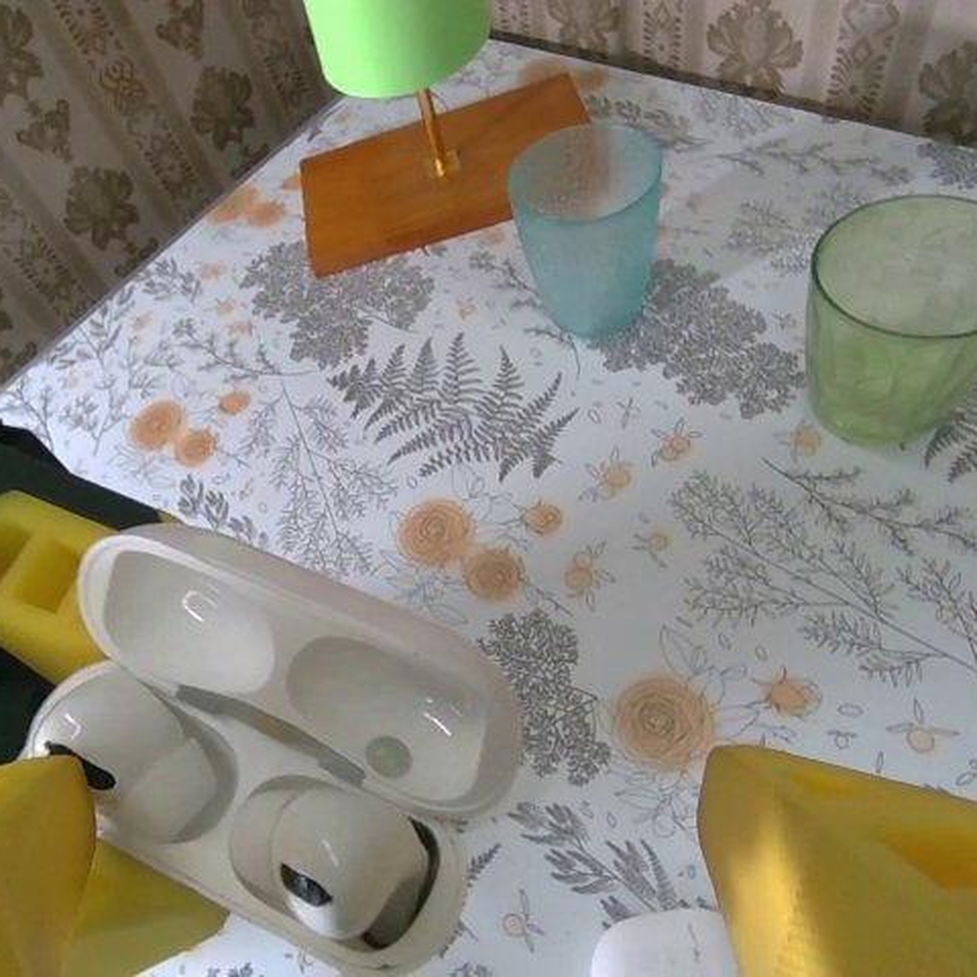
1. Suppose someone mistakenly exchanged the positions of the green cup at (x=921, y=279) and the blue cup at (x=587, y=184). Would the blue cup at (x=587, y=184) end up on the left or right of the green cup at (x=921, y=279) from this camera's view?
right
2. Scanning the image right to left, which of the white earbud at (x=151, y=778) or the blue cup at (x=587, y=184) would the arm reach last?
the white earbud
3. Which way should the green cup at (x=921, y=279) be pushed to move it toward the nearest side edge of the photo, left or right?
right
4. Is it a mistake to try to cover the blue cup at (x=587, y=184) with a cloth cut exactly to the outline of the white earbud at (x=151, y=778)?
yes
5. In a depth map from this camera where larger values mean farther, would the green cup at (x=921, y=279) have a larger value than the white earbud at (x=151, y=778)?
yes
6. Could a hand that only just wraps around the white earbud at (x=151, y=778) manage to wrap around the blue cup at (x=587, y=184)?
no
